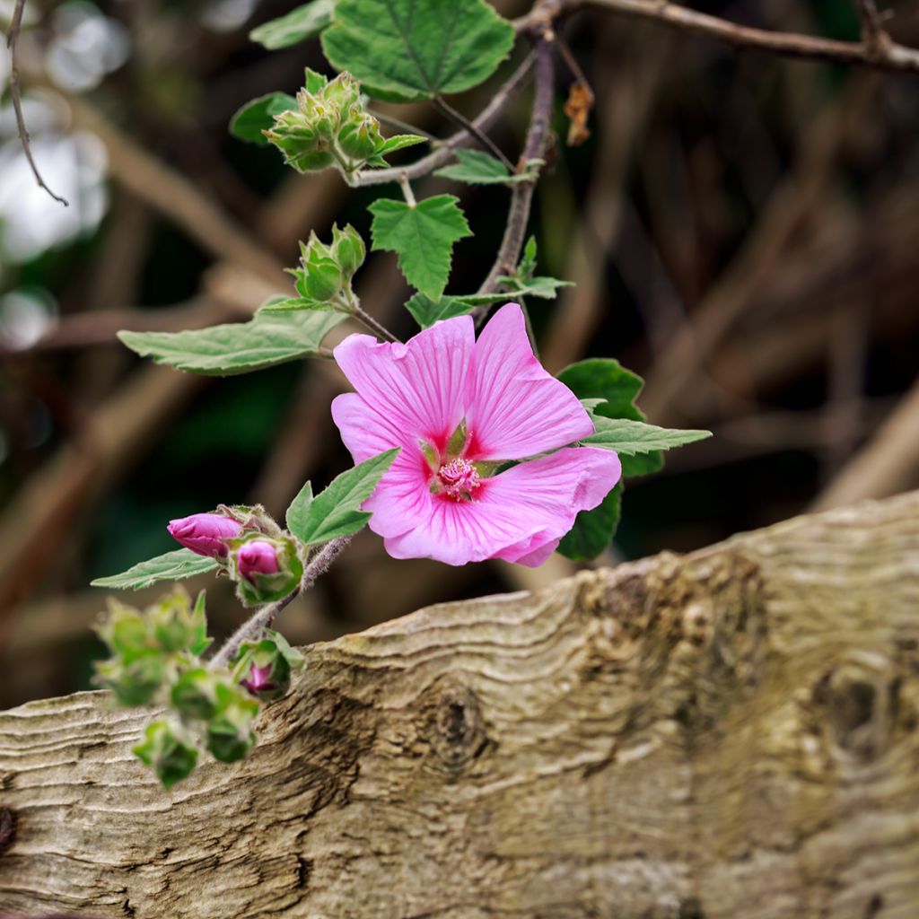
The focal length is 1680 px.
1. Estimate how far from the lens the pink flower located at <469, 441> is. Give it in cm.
39.6 centimeters
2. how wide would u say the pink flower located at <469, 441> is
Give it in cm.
6.5 centimeters
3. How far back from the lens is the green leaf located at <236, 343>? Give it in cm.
40.5 centimeters
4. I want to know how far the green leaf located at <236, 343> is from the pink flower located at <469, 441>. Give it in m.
0.062 meters
